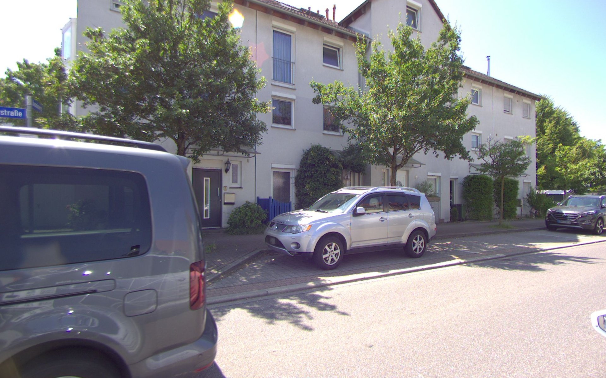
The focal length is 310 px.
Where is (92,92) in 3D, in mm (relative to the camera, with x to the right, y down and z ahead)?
(-4337, -1933, 6330)

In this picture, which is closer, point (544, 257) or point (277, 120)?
point (544, 257)

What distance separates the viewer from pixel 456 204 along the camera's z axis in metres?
17.1

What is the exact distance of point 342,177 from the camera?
1400 cm

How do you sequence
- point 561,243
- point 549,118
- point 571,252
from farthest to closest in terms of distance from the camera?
point 549,118, point 561,243, point 571,252

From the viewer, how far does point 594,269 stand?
653 cm

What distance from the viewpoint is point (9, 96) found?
20306 millimetres

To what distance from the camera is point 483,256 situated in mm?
7960

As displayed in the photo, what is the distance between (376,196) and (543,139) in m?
40.2

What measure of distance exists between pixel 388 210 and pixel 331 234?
1.71 m

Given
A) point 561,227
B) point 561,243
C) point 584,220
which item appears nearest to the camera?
point 561,243

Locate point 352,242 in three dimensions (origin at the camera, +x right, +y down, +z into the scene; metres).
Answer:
(0.99, 1.05, 6.58)

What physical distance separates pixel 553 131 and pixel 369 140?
39409mm

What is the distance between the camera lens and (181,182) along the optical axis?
206cm

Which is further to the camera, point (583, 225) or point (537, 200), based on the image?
point (537, 200)

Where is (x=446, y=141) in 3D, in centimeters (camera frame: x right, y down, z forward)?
(474, -160, 1047)

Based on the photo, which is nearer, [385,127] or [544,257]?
[544,257]

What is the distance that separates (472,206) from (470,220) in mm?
2011

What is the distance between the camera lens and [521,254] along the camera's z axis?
8258 mm

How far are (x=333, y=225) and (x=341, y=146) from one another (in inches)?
218

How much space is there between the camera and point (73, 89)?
576cm

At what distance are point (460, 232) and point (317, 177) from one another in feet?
19.1

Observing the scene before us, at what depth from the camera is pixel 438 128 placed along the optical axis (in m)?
9.53
